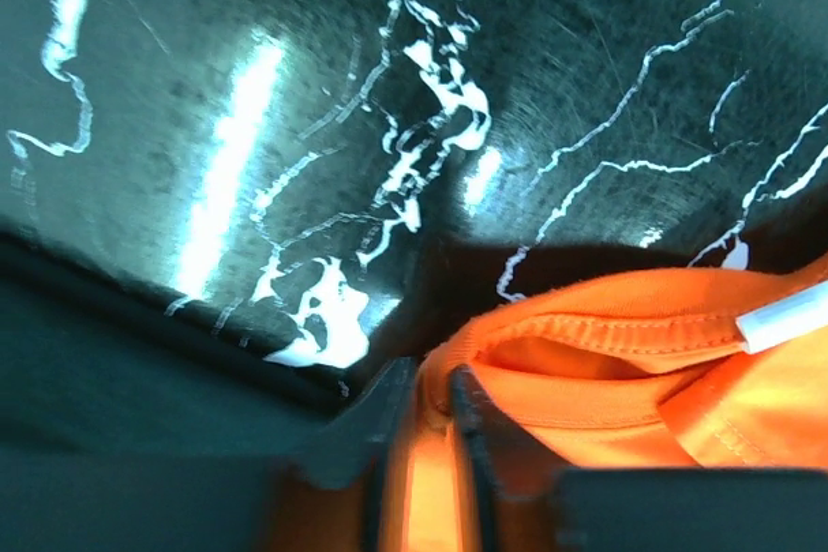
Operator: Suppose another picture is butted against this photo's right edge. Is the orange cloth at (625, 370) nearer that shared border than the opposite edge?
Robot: yes
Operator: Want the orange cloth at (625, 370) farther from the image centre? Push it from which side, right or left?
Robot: left
